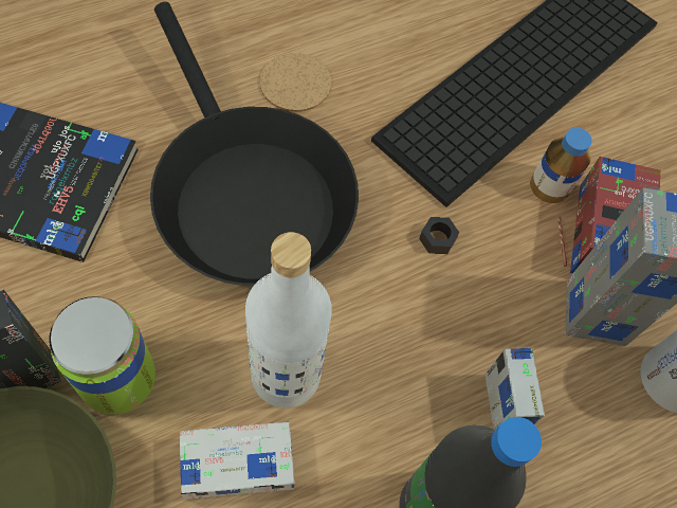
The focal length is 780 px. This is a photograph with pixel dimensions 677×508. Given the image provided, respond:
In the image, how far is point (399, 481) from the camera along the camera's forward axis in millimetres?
808

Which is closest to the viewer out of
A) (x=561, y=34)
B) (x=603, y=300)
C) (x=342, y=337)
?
(x=603, y=300)

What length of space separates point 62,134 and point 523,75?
0.595 m

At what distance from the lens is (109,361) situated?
0.701 metres

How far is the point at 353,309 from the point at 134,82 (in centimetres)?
42.1

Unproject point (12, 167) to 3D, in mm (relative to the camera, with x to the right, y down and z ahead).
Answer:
(-389, -103, 916)

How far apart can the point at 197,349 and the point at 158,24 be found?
47.1cm

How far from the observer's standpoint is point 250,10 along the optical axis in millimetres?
1076

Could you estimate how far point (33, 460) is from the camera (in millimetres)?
784

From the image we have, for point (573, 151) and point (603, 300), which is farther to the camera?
point (573, 151)

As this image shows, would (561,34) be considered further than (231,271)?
Yes

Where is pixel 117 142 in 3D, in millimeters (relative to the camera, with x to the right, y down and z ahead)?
(-269, -136, 943)

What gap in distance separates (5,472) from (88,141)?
39.5 centimetres

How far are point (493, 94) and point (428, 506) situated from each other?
1.842ft

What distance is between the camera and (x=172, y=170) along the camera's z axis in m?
0.922

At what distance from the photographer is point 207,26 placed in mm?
1057

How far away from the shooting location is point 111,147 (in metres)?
0.939

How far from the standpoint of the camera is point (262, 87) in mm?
1014

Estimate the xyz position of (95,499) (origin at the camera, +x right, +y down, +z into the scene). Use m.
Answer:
(-0.238, 0.240, 0.756)

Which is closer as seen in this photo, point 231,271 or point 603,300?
point 603,300

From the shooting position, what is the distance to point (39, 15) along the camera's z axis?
1.046 metres

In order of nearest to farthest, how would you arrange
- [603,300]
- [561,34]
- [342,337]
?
1. [603,300]
2. [342,337]
3. [561,34]

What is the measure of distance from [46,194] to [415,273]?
0.443 m
